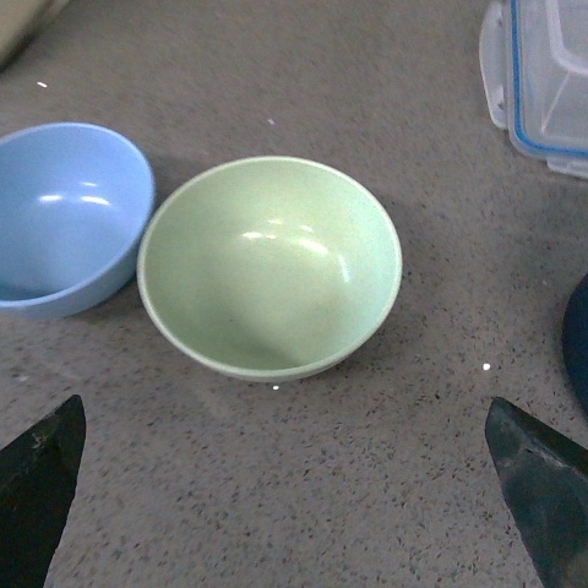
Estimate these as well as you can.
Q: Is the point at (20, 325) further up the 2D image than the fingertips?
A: Yes.
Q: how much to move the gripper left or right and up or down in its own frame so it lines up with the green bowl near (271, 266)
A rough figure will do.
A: It's 0.01 metres to the right and 0.07 metres down in the gripper's frame.
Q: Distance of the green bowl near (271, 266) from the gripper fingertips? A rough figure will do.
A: It's 0.21 metres.
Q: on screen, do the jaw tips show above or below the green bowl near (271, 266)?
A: In the 2D image, the jaw tips are below the green bowl near (271, 266).
